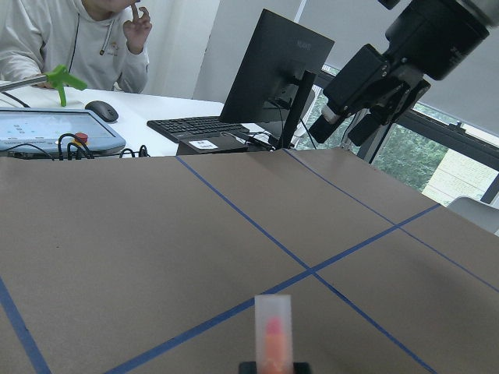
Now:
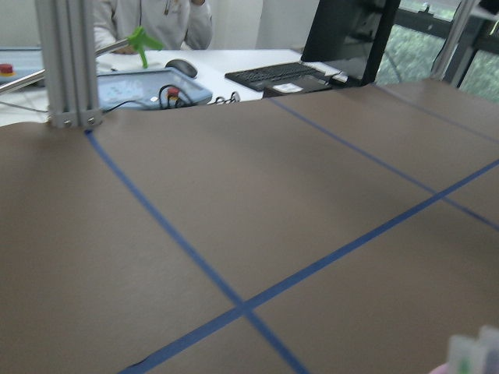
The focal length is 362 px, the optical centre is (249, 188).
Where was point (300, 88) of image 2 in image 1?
[215, 146]
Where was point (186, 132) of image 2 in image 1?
[71, 187]
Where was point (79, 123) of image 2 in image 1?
out of view
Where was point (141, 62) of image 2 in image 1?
[59, 100]
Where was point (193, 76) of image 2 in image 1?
[112, 120]
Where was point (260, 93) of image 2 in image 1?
[176, 146]
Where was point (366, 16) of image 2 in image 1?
[285, 86]
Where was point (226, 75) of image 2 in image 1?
[148, 123]
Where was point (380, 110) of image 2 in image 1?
[283, 177]
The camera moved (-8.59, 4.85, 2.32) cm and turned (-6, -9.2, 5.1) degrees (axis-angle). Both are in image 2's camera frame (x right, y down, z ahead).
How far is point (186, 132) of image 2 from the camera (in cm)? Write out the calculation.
Match in image 1: (71, 187)
Lens distortion: small
With the camera's turn undone = (71, 187) rotated by (6, 9.2, -5.1) degrees = (137, 163)
Parallax in x = 137 - 186 = -49 px
Pixels from centre = 137 - 249 = -112 px
Depth = (focal length · move right - pixels from centre · move ahead) / parallax = (362 · (-8.59) - (-112) · 2.32) / (-49) = (-3109.58 - (-259.84)) / (-49) = -2849.74 / (-49) = 58.2 cm
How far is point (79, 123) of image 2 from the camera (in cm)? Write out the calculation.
Match in image 1: out of view, so can't triangulate
Depth by eye ≈ 51.9 cm
